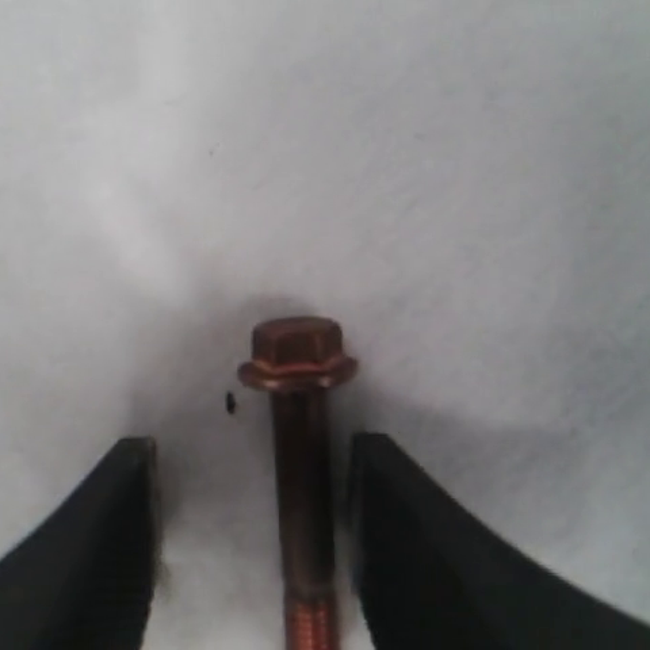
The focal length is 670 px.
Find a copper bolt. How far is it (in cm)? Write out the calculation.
Location: (301, 454)
Endpoints: (283, 586), (301, 317)
Size in pixels = √((301 − 283)² + (586 − 317)²) = 270 px
Actual size ≈ 4.9 cm
Distance = focal length × actual size / size in pixels = 670 × 4.9 / 270 = 12.2 cm
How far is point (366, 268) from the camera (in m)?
0.12
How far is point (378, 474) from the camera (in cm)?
9.8
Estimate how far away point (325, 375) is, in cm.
11.4
